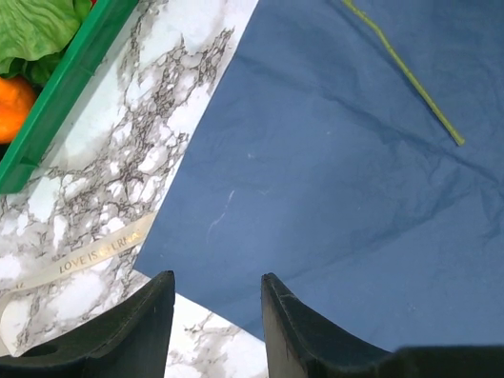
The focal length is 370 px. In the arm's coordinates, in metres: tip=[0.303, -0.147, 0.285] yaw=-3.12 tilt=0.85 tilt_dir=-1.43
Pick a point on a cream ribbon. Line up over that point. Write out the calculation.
Cream ribbon: pixel (84, 257)
Going straight down, the gripper lands at: (261, 243)
Gap right in the image ≈ -0.212 m
Gap up in the image ≈ -0.017 m
Image right, in the arm's axes = (cos(yaw), sin(yaw)) = (cos(-3.12), sin(-3.12)) = (-1.000, -0.022)
Image up, in the arm's axes = (-sin(yaw), cos(yaw)) = (0.022, -1.000)
Move = gap right × image right + gap up × image up = -0.212 × (-1.000, -0.022) + (-0.017) × (0.022, -1.000) = (0.212, 0.022) m
New position = tip + move = (0.303, -0.147) + (0.212, 0.022) = (0.515, -0.125) m
Length of the move = √(0.212² + 0.022²) = 0.213 m
Already lined up (within 0.02 m)? 0.213 ≥ 0.02, so no
